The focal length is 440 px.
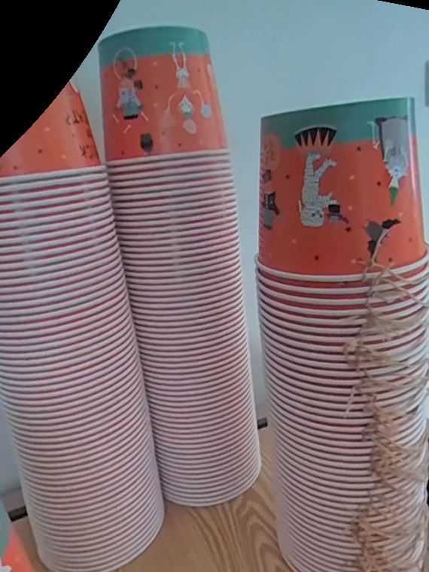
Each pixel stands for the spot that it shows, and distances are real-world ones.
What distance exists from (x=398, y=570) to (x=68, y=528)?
36.5 cm

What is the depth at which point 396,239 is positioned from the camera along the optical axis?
0.359 metres

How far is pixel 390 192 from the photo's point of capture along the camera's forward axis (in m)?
0.352

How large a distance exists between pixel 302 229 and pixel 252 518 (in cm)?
40.2

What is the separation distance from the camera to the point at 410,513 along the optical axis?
1.420 feet

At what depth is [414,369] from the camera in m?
0.390

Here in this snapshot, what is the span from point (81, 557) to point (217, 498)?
0.598 feet

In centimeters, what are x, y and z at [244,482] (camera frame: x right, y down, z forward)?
(4.1, 27.4, 61.9)

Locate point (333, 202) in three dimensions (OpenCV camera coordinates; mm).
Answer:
(93, -65, 348)

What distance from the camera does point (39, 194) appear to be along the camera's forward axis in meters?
0.444

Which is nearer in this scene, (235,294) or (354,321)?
(354,321)

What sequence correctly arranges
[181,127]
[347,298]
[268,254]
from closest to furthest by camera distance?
[347,298] < [268,254] < [181,127]

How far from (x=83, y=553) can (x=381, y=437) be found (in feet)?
1.227

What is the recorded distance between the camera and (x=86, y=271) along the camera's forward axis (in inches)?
19.31

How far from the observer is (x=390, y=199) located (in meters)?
0.353

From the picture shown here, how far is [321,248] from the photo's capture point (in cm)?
36.0

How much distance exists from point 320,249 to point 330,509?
0.280 m

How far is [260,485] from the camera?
634mm

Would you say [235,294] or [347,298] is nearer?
[347,298]

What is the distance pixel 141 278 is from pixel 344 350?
0.878 feet

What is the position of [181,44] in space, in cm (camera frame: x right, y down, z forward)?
(-3.6, -26.5, 48.8)

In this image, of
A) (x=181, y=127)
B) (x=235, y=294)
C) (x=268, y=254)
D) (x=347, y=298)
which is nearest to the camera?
(x=347, y=298)

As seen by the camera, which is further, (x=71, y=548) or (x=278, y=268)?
(x=71, y=548)
